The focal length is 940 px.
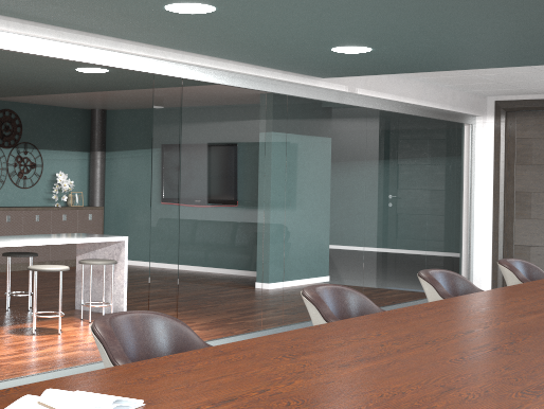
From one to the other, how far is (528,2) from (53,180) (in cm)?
969

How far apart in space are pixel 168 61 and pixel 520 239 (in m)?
5.48

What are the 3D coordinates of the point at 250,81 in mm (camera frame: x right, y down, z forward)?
(-159, -898, 6810)

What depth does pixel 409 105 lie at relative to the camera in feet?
29.3

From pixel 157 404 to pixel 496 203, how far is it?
8.72 metres

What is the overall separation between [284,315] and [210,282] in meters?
1.00

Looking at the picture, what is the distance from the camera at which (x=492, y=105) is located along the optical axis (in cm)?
1032

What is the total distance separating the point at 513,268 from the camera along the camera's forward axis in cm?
559

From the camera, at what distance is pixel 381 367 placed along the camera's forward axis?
8.22 ft

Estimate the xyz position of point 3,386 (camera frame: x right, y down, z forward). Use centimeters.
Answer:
(-144, 98, 502)

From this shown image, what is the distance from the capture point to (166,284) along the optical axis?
615 cm

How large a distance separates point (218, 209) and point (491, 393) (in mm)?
4460

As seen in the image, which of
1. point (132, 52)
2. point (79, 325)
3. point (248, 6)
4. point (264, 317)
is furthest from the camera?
point (79, 325)

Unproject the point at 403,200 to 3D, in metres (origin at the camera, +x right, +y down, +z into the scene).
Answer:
(1.24, -0.04, 8.95)

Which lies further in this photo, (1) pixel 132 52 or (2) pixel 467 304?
(1) pixel 132 52

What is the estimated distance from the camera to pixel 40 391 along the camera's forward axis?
210 centimetres

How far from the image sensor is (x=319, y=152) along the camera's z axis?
302 inches

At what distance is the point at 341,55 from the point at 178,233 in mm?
1589

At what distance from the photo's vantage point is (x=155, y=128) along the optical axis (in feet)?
19.7

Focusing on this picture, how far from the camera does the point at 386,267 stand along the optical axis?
8.70 meters

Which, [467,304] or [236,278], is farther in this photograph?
[236,278]

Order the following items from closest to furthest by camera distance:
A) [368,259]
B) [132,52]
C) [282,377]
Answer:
1. [282,377]
2. [132,52]
3. [368,259]

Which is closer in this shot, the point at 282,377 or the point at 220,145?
the point at 282,377
